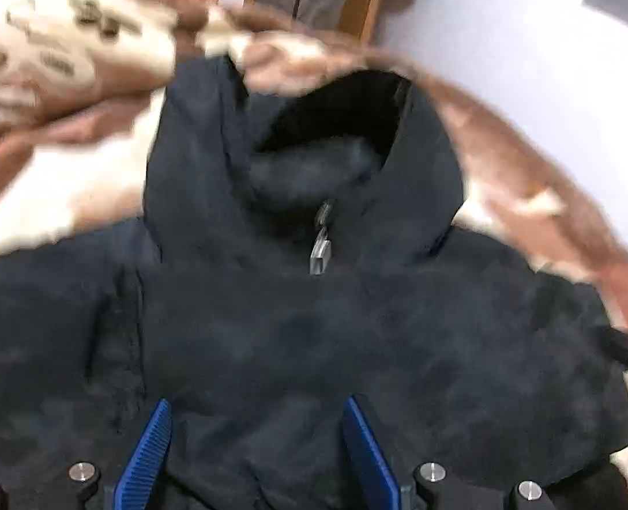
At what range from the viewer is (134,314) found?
0.14m

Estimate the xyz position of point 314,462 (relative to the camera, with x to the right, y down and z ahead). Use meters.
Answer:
(0.002, 0.075, 0.114)

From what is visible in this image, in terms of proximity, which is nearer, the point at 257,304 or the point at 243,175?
the point at 257,304

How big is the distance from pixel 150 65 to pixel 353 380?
52.9 centimetres

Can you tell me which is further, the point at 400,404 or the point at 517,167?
the point at 517,167

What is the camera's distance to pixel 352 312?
0.16 m

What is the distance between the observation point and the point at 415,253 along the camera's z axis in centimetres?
23.6

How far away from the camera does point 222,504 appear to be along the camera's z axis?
3.88 inches

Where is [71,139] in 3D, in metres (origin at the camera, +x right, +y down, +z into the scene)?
(-0.270, -0.147, 0.327)

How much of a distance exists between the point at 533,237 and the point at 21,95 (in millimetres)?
684

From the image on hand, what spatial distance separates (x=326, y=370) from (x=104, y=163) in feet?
0.98

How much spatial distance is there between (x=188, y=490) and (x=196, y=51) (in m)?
0.64

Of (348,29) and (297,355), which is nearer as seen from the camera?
(297,355)

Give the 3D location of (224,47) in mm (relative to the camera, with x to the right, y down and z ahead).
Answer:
(-152, -408, 586)

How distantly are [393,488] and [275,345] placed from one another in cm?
8.1

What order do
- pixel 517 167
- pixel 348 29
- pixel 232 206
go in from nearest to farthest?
pixel 232 206 → pixel 517 167 → pixel 348 29

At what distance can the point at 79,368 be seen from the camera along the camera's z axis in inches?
4.60

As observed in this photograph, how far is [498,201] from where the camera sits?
0.45 meters

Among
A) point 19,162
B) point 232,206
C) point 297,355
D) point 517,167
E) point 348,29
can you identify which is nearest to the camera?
point 297,355

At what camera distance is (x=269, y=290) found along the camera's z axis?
0.16 metres

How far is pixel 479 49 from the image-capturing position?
1.46 meters

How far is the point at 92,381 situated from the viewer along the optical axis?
4.61 inches

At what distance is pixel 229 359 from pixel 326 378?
0.131 feet
